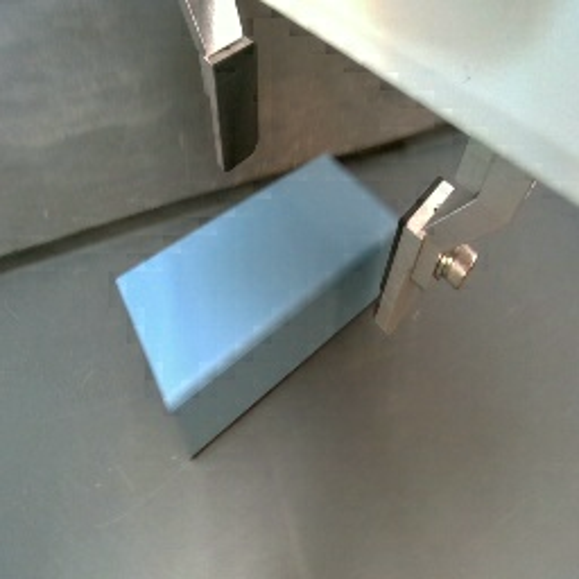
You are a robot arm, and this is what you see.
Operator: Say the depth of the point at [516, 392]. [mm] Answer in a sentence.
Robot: The depth of the point at [516, 392] is 137 millimeters.
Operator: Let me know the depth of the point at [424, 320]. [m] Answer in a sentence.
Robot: The point at [424, 320] sits 0.156 meters from the camera.
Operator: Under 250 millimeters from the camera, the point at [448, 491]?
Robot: Yes
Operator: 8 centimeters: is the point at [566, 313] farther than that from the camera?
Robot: Yes
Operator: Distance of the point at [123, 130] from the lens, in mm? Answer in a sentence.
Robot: In this image, the depth of the point at [123, 130] is roughly 179 millimeters.
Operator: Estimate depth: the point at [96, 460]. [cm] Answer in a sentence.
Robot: The depth of the point at [96, 460] is 12.8 centimeters.
